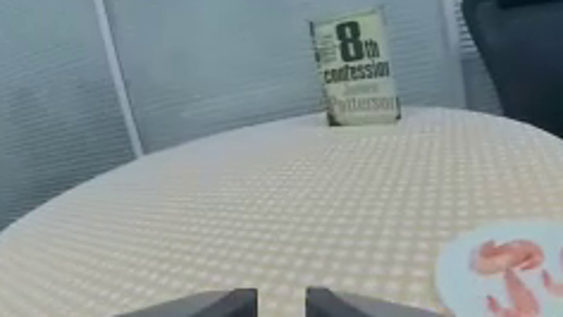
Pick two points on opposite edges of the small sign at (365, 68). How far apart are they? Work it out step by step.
Actual size ≈ 16.2 cm
Edges: (320, 77), (390, 64)
Apparent size = √((390 − 320)² + (77 − 64)²) = 71 px
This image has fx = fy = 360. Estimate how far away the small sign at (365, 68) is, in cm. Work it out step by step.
Depth = focal length × actual size / apparent size = 360 × 16.2 / 71 = 82.1 cm
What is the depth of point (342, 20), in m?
0.766
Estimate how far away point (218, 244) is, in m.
0.424
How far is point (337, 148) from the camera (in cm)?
68.7
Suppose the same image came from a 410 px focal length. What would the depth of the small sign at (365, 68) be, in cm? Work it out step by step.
Depth = focal length × actual size / apparent size = 410 × 16.2 / 71 = 93.5 cm
